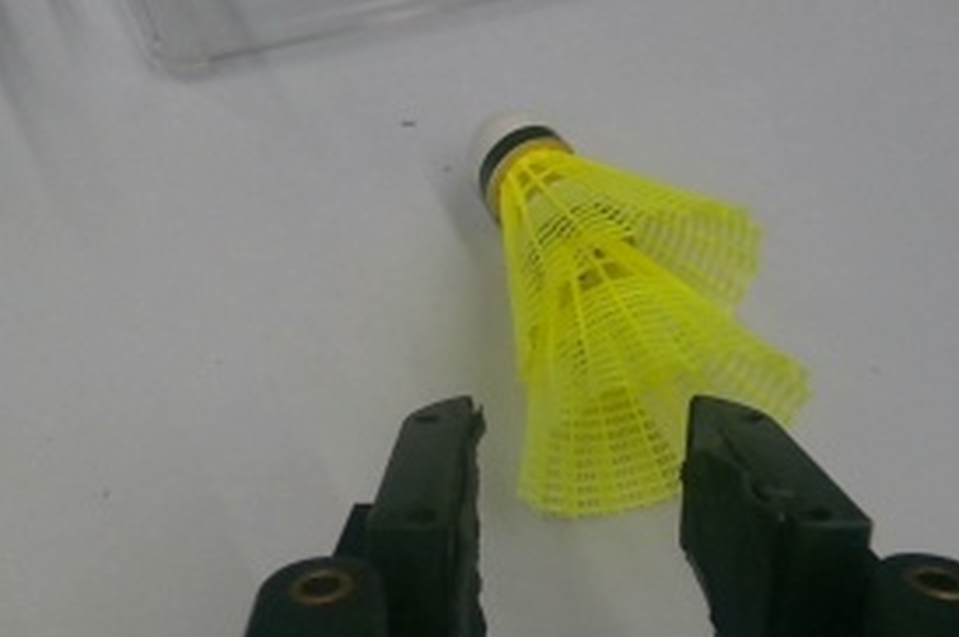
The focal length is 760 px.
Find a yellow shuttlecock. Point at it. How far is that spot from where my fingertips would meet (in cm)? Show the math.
Where the fingertips would meet: at (576, 453), depth ≈ 11.2 cm
Yellow shuttlecock: at (617, 330), depth ≈ 16.5 cm
Forward = object depth − fingertip depth = 16.5 − 11.2 = 5.3 cm
Right of the fingertips ≈ 1.3 cm
Down from the fingertips ≈ -2.3 cm
Total distance = √(forward² + right² + down²) = √(5.3² + 1.3² + (-2.3)²) = 5.9 cm
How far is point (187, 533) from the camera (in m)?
0.172
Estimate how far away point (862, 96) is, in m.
0.273
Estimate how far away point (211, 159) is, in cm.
21.0
